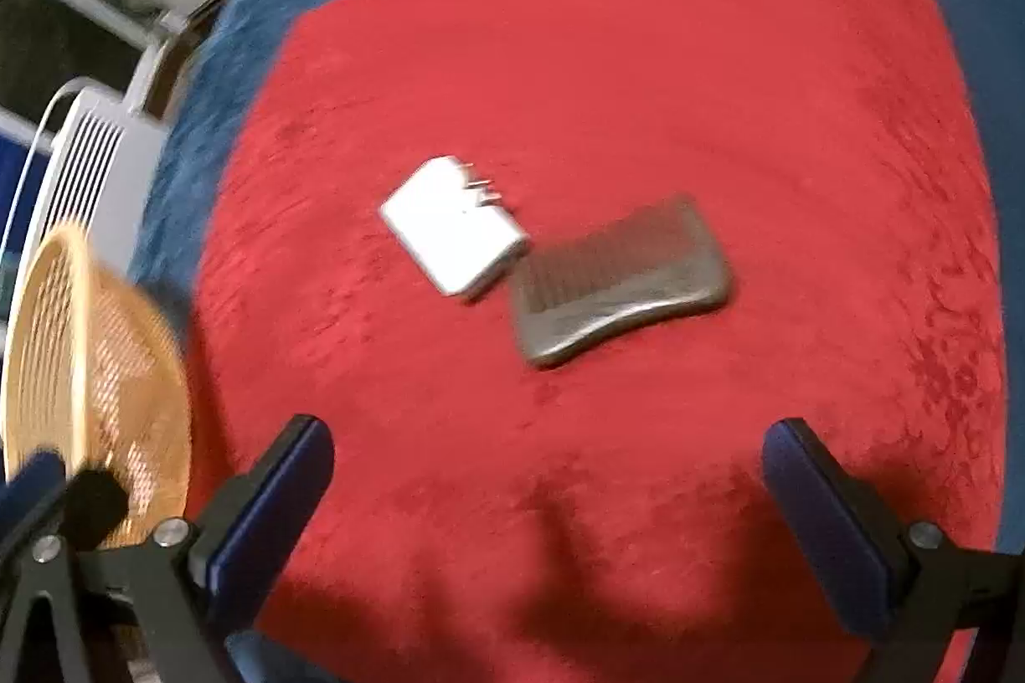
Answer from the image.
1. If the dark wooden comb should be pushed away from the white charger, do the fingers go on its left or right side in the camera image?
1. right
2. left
2
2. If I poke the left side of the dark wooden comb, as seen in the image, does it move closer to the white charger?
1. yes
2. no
2
